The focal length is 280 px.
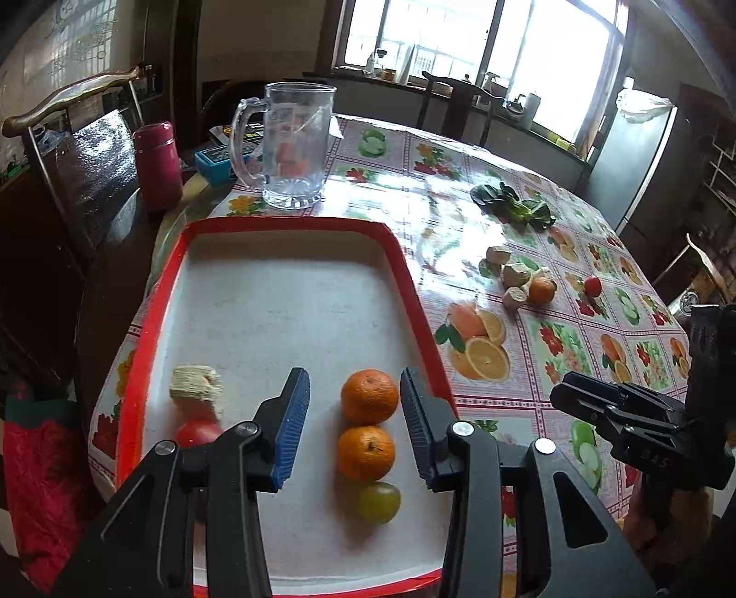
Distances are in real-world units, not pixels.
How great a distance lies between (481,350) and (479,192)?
1.060 feet

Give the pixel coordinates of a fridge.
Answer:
(640,160)

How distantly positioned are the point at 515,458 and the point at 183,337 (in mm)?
223

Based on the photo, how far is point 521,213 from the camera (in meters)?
0.399

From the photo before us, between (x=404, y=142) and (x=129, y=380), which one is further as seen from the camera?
(x=404, y=142)

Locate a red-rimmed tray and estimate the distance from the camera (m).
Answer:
(307, 307), 0.233 m

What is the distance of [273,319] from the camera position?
0.219m

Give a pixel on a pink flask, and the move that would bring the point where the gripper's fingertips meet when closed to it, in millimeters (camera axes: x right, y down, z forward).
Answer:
(158, 165), offset (-279, -229, 168)

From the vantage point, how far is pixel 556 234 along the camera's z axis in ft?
1.389

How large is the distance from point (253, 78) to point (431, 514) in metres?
1.898

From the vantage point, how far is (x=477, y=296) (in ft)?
0.917

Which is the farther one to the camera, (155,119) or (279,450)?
(155,119)

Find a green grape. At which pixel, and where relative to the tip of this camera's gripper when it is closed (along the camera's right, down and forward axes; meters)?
(378, 502), offset (0.014, 0.074, -0.005)

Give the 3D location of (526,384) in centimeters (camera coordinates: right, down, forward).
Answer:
(15.7, 7.5, 21.5)

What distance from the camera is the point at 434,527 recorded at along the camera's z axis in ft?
0.434

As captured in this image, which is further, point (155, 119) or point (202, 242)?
point (155, 119)

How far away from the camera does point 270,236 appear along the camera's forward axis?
0.875 ft

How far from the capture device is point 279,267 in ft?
0.842

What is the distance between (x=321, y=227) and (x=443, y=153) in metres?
0.354

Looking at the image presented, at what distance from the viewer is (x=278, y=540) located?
0.117m

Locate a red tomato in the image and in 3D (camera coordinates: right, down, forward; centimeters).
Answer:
[198, 432], at (-8.6, 7.3, 12.9)

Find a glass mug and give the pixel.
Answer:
[295, 143]

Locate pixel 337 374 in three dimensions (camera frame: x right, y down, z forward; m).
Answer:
(-0.012, 0.052, 0.198)
